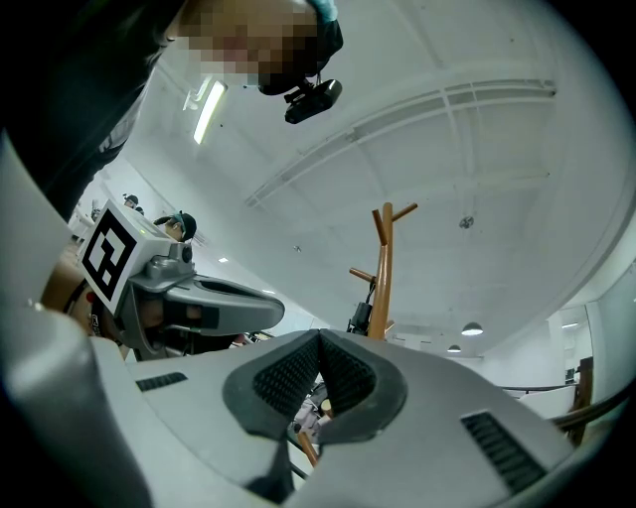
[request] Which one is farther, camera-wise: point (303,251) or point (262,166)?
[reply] Point (303,251).
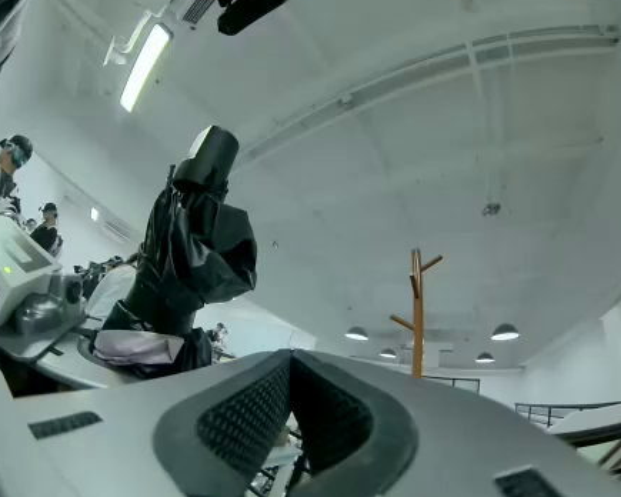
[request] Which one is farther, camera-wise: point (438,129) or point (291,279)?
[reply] Point (291,279).
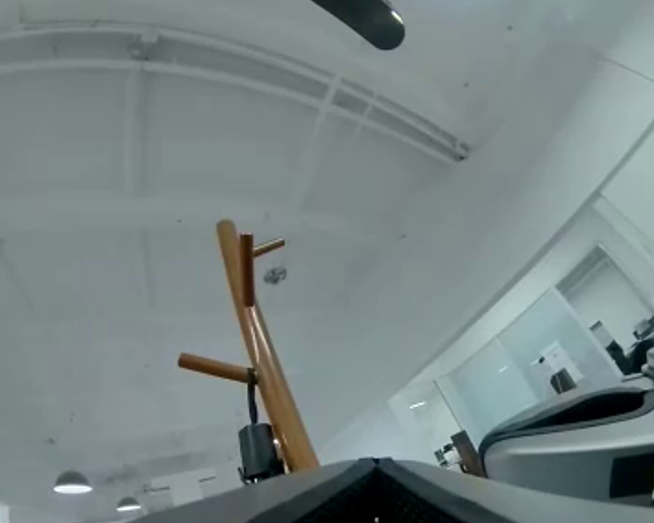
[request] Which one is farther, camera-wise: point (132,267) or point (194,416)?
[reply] Point (194,416).
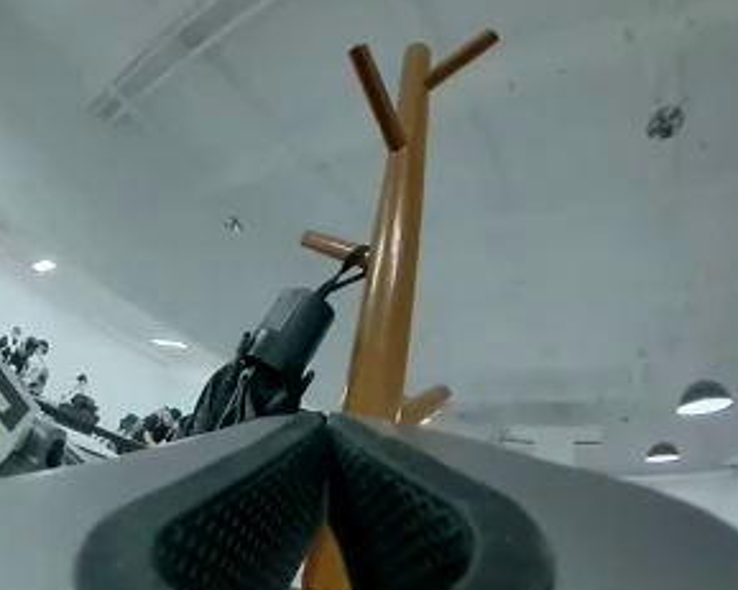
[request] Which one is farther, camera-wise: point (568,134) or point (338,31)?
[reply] Point (568,134).
